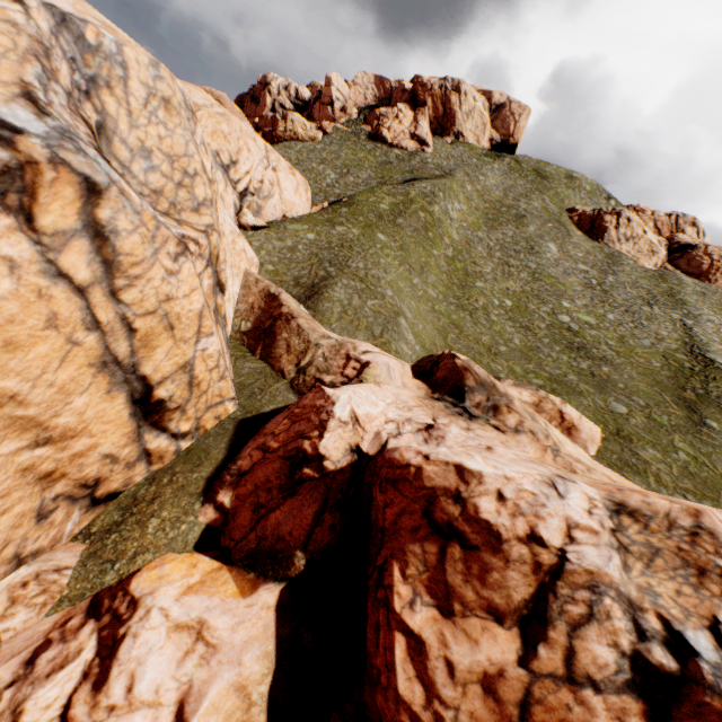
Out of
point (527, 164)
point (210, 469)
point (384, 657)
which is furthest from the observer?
point (527, 164)

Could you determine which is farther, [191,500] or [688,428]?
[688,428]

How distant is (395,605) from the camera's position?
9.65m

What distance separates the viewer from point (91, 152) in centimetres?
931

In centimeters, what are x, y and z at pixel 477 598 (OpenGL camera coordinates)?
(311, -633, -962)

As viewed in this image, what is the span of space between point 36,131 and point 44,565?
12219mm

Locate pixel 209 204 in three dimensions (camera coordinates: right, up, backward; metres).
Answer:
(-6.09, 6.28, -14.50)

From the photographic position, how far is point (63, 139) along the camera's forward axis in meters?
8.64

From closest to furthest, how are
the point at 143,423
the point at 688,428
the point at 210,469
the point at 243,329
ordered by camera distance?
the point at 143,423, the point at 210,469, the point at 243,329, the point at 688,428

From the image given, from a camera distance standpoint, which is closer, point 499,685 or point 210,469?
point 499,685

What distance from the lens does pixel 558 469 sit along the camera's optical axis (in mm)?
15062

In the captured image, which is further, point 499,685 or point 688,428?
point 688,428

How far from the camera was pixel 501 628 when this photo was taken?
9094mm

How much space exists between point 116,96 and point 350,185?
48385 millimetres

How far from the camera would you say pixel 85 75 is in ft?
33.6

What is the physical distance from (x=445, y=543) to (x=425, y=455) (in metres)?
2.46

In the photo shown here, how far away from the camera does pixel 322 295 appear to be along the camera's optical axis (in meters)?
25.6

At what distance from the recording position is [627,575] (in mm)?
9633

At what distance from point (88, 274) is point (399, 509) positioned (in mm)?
10958

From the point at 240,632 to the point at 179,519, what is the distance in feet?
15.5

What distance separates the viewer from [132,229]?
33.9 ft

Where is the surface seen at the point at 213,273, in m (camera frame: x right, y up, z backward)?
(-6.34, 3.77, -15.55)

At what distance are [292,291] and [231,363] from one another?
7.72 metres
